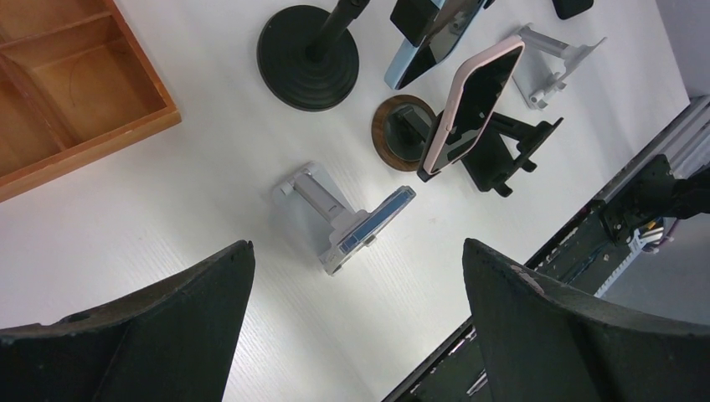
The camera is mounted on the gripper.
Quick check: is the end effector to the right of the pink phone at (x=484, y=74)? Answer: No
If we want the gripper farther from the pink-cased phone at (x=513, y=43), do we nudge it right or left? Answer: Left
